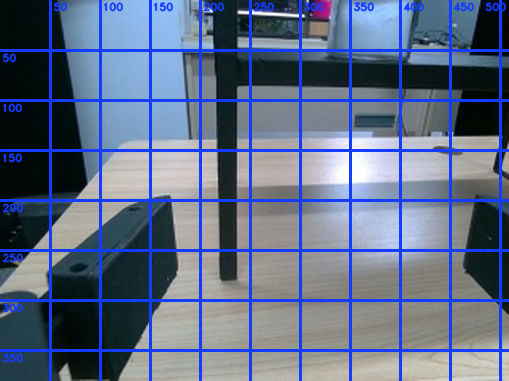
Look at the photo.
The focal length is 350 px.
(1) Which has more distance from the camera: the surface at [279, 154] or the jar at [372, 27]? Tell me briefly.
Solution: The surface at [279, 154] is more distant.
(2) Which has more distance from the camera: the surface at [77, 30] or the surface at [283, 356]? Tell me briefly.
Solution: The surface at [77, 30].
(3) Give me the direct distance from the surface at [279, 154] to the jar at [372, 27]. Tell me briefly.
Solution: Roughly 36 centimeters in a straight line.
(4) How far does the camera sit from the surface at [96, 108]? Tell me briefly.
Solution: Estimated at 153 centimeters.
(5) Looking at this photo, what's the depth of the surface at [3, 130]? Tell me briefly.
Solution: 136 centimeters.
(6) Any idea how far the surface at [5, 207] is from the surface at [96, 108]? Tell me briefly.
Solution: Somewhere around 51 centimeters.
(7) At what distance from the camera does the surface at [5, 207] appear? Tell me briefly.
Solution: The camera is 134 centimeters from the surface at [5, 207].
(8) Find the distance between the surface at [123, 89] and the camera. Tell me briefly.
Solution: Maybe 151 centimeters.
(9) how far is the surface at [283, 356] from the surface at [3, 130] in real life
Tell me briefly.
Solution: Estimated: 152 centimeters.
